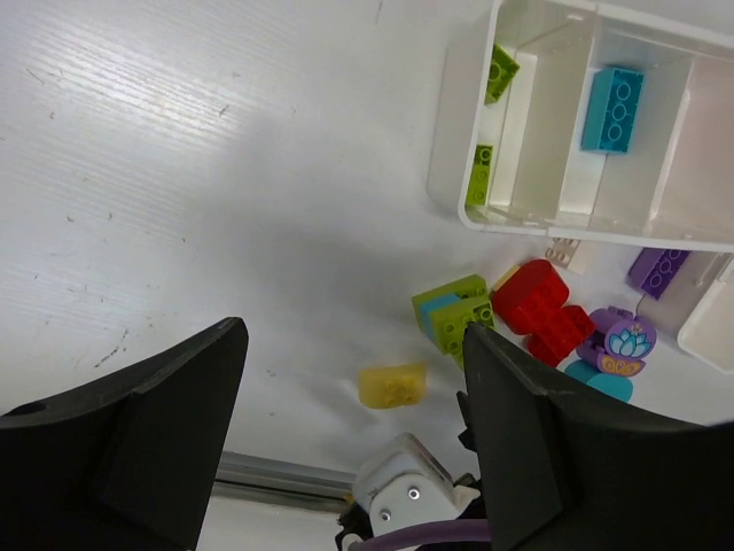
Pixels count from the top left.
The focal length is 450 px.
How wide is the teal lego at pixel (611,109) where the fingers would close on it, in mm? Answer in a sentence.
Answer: The width across the teal lego at pixel (611,109) works out to 39 millimetres.
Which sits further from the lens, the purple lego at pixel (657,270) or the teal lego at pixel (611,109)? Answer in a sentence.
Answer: Looking at the teal lego at pixel (611,109) and the purple lego at pixel (657,270), the one further back is the purple lego.
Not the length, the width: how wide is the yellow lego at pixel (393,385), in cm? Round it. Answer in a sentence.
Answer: A gripper closing on the yellow lego at pixel (393,385) needs an opening of about 4 centimetres.
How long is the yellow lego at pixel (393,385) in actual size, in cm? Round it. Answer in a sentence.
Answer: The length of the yellow lego at pixel (393,385) is about 6 centimetres.
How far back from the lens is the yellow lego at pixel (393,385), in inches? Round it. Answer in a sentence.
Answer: In camera coordinates, the yellow lego at pixel (393,385) has a depth of 16 inches.
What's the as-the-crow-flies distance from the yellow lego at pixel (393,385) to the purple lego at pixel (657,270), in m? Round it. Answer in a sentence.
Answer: The direct distance between the yellow lego at pixel (393,385) and the purple lego at pixel (657,270) works out to 0.28 metres.
